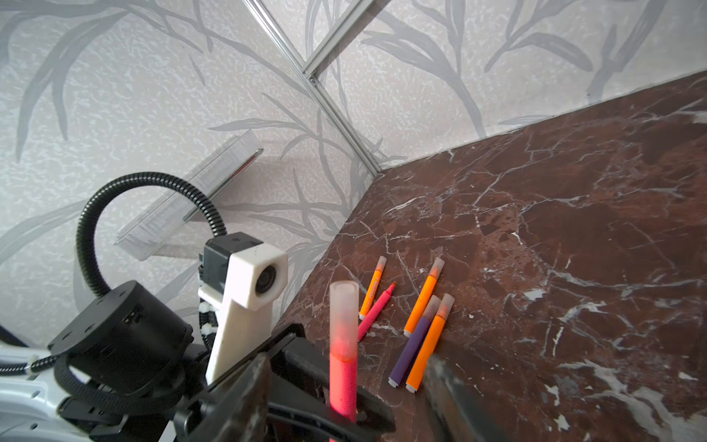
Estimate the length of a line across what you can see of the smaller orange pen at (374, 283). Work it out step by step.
True span: about 13.3 cm
Opposite edges: (361, 319), (384, 257)
Span in pixels = sqrt((384 - 361)^2 + (319 - 257)^2) = 66 px
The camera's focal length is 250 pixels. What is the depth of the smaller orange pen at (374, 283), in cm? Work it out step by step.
Depth = focal length * true span / span in pixels = 250 * 13.3 / 66 = 50.4 cm
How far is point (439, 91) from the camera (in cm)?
61.4
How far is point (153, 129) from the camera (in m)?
0.593
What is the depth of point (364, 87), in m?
0.729
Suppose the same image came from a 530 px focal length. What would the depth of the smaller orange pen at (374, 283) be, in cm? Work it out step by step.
Depth = focal length * true span / span in pixels = 530 * 13.3 / 66 = 106.8 cm
